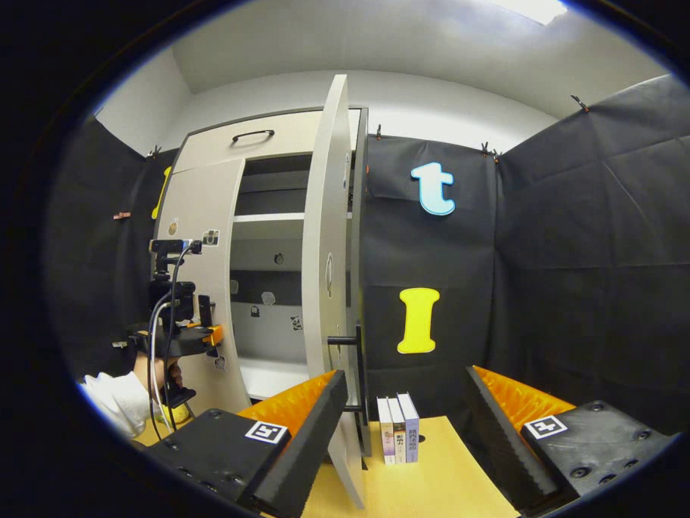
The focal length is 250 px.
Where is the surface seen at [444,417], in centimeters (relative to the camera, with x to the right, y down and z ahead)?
(11.1, 23.0, 22.5)

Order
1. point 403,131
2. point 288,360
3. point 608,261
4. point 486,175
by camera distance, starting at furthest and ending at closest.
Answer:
point 403,131
point 486,175
point 288,360
point 608,261

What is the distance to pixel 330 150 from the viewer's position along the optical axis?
0.248 ft

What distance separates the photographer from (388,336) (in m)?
0.307

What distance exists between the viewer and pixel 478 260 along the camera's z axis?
1.028 feet

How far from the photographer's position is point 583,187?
0.501 feet

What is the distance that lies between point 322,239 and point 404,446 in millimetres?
210

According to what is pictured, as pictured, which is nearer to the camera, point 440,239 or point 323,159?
point 323,159

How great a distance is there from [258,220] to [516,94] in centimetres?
114.9

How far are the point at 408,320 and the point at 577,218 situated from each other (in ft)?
0.849

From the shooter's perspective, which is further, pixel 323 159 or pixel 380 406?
pixel 380 406

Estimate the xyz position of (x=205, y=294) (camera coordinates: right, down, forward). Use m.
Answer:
(-0.105, 0.028, 0.157)

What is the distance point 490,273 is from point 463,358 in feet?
0.507

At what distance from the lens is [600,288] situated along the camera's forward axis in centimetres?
12.7

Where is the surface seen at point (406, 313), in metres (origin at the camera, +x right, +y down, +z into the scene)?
(0.081, 0.083, 0.308)

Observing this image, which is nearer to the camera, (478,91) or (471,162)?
(471,162)

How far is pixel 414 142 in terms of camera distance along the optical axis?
337 mm

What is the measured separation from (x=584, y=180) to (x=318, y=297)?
0.295m

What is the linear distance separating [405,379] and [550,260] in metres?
0.268

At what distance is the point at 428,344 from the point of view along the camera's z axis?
305mm

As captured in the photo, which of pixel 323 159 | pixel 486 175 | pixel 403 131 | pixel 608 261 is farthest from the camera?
pixel 403 131

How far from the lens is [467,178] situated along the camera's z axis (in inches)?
12.89

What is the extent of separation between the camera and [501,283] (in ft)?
0.961
